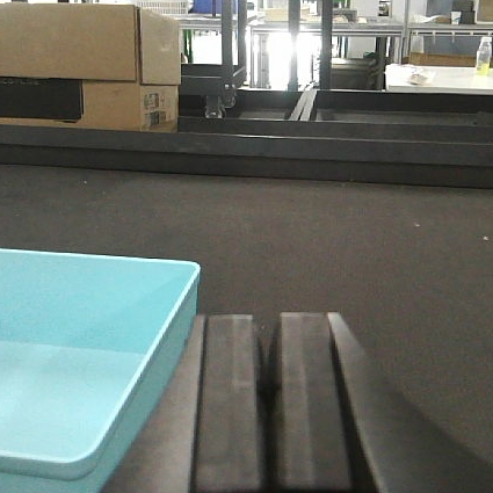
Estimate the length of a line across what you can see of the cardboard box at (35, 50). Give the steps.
Physical size ≈ 20.6 cm
Edge pixels: (34, 125), (37, 5)
Size in the image = √((37 - 34)² + (125 - 5)²) = 120 px
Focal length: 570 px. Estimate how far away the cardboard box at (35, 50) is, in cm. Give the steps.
Depth = focal length × physical size / size in the image = 570 × 20.6 / 120 = 97.8 cm
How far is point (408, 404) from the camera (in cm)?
8.8
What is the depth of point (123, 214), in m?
0.867
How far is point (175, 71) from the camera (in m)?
1.217
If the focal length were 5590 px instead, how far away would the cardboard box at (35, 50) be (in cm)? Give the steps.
Depth = focal length × physical size / size in the image = 5590 × 20.6 / 120 = 959.6 cm
